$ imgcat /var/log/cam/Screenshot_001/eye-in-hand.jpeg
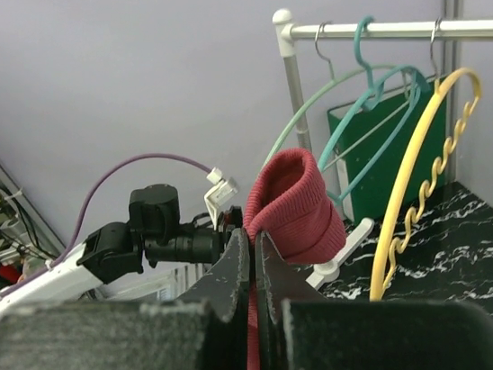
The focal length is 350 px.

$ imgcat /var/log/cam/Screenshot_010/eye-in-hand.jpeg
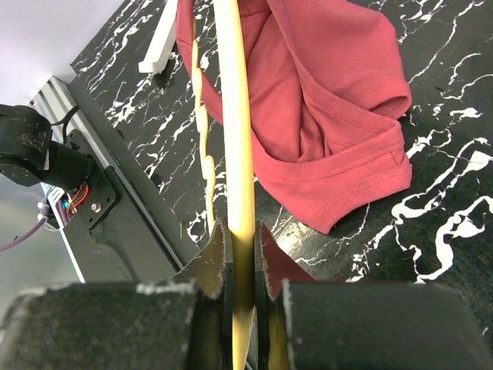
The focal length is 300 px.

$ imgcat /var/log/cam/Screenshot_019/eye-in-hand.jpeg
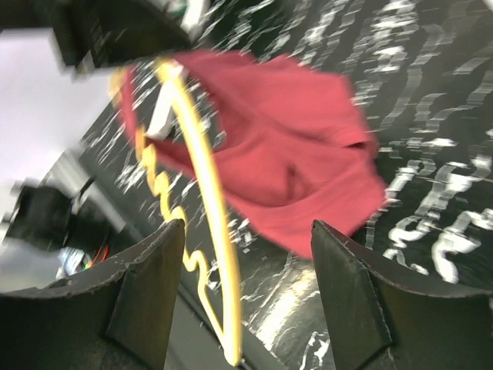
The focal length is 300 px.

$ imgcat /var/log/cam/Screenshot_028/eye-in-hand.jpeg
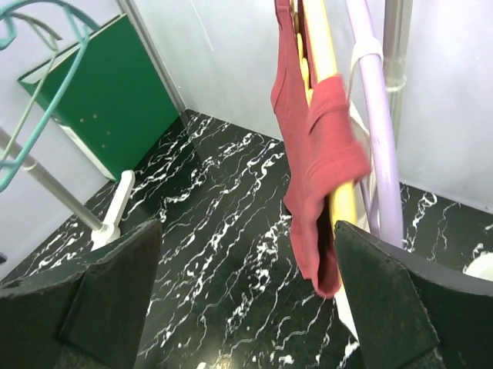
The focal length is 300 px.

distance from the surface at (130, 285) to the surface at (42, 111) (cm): 72
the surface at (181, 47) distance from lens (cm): 73
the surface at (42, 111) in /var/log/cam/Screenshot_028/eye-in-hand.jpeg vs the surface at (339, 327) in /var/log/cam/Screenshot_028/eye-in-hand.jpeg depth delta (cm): 18
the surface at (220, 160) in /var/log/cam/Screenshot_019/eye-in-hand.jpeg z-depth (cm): 42
